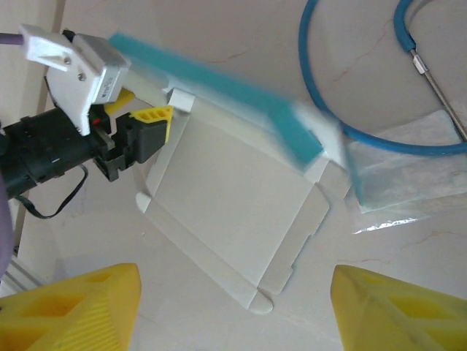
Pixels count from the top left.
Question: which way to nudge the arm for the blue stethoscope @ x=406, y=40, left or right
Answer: My answer: right.

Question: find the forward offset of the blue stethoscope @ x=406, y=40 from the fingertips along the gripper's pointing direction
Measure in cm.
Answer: 21.0 centimeters in the pointing direction.

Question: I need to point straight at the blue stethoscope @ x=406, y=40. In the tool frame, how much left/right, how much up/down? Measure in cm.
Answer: It's 15.0 centimeters right and 6.6 centimeters up.

